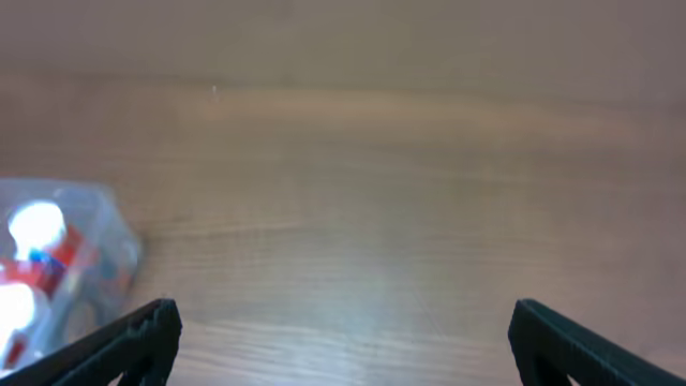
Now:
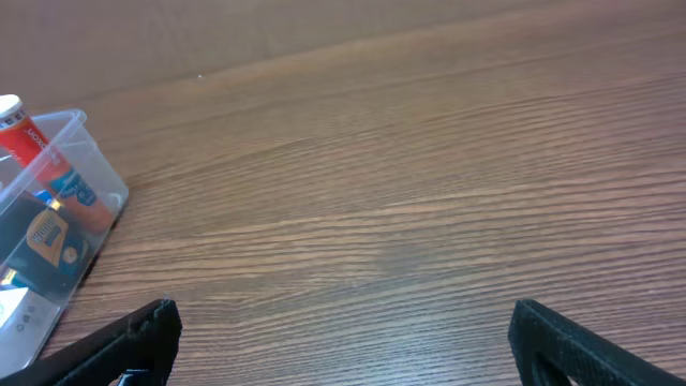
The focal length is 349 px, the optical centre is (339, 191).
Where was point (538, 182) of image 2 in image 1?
[503, 343]
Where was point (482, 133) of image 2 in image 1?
[472, 270]
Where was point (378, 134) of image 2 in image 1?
[383, 242]
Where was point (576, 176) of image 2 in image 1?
hidden
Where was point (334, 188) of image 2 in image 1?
[336, 299]
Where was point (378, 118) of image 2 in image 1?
[386, 219]
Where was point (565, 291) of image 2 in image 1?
out of view
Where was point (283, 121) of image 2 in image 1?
[296, 193]
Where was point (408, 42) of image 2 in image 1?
[429, 116]
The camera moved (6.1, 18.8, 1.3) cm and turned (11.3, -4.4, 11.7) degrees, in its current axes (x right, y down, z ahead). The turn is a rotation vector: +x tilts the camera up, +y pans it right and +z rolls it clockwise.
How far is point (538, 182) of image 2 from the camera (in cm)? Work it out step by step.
In image 1: (503, 343)
Lens distortion: small
With the camera's turn undone = (503, 343) rotated by (-11.3, 4.4, -11.7) degrees = (597, 396)
Parallax in y = 396 − 182 = 214 px
Pixels from centre = 396 − 191 = 205 px
Depth = (focal length × move down − pixels from centre × move ahead) ÷ parallax = (349 × 18.8 − 205 × 1.3) ÷ 214 = (6561.2 − 266.5) ÷ 214 = 6294.7 ÷ 214 = 29.4 cm
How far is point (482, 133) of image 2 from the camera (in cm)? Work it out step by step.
In image 1: (472, 270)
Lens distortion: small
With the camera's turn undone = (472, 270) rotated by (-11.3, 4.4, -11.7) degrees = (535, 315)
Parallax in y = 315 − 133 = 182 px
Pixels from centre = 315 − 191 = 124 px
Depth = (focal length × move down − pixels from centre × move ahead) ÷ parallax = (349 × 18.8 − 124 × 1.3) ÷ 182 = (6561.2 − 161.2) ÷ 182 = 6400 ÷ 182 = 35.2 cm
